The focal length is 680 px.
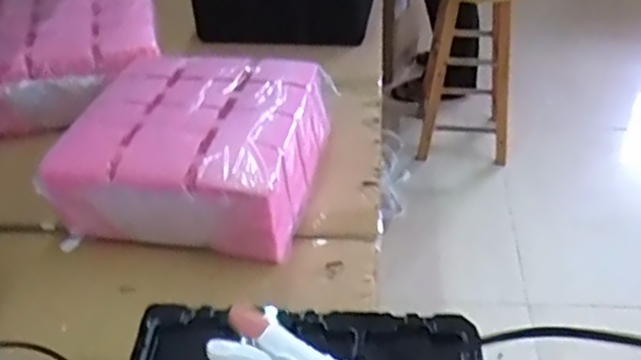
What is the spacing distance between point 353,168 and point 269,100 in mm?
172

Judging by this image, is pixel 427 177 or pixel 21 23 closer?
pixel 21 23

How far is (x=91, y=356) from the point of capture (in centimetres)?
76.8

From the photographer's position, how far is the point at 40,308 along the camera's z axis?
2.744 ft

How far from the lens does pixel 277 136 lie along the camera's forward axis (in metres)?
0.86

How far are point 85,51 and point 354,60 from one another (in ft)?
1.64

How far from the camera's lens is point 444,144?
2.13 m

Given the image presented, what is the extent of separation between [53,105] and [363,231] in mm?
549

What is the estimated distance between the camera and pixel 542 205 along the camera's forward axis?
6.298ft

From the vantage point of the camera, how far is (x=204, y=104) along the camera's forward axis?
0.91 meters

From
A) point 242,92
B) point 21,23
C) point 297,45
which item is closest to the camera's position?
point 242,92

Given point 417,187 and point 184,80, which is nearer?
point 184,80

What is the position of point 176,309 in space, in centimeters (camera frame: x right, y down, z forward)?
(-14.7, 13.3, 69.4)

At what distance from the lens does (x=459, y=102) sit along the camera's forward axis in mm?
2233

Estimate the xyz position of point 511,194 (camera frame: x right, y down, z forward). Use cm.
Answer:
(56.1, 4.3, 199.9)

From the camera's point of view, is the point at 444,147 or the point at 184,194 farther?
the point at 444,147

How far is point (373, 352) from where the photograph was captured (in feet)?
2.15

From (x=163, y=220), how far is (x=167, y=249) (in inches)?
1.86

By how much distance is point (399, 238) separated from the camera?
6.222 ft

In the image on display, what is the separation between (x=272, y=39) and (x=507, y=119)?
953 millimetres

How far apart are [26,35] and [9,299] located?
468mm

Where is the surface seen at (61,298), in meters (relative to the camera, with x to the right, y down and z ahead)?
(-0.323, 0.148, 0.846)

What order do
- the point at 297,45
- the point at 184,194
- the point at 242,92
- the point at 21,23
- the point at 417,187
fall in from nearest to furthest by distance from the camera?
the point at 184,194 → the point at 242,92 → the point at 21,23 → the point at 297,45 → the point at 417,187
